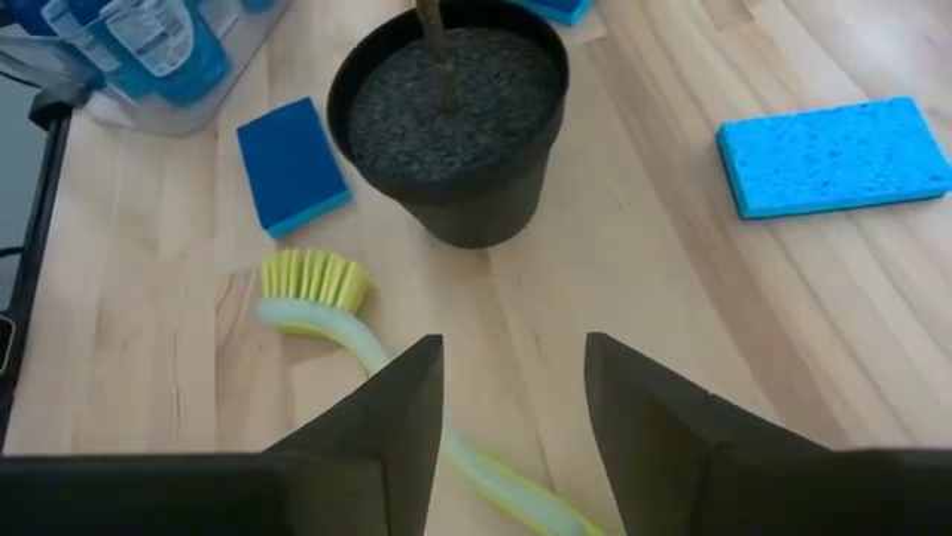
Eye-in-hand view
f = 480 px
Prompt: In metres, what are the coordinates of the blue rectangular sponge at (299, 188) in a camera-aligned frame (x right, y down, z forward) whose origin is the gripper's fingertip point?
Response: (-0.131, -0.076, 0.227)

